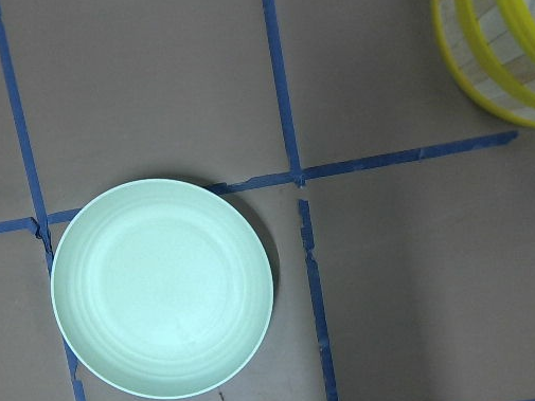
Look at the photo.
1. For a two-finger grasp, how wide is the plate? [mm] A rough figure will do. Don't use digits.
one hundred ninety-nine millimetres
